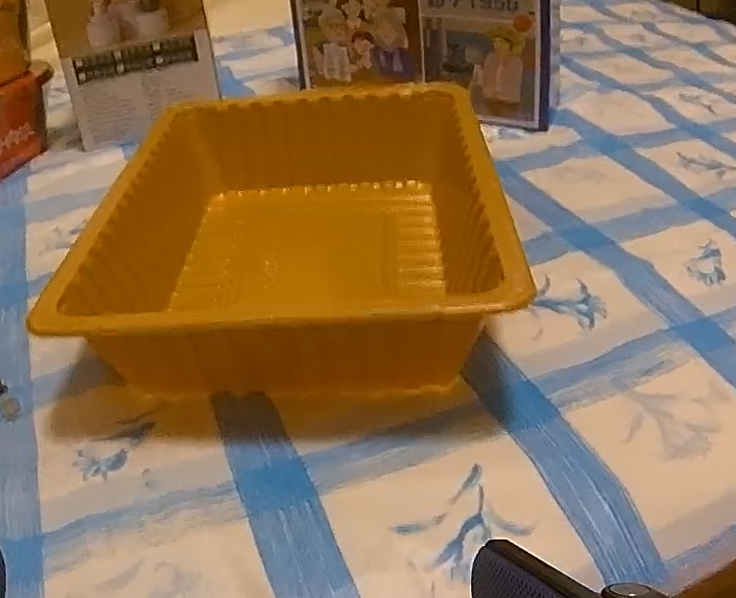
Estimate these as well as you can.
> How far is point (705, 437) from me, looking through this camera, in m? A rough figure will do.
0.30m
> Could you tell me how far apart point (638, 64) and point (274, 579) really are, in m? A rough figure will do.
0.72m
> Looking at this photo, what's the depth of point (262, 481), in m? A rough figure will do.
0.29m
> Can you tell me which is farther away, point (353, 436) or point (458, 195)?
point (458, 195)
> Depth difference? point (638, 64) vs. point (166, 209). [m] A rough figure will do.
0.32m
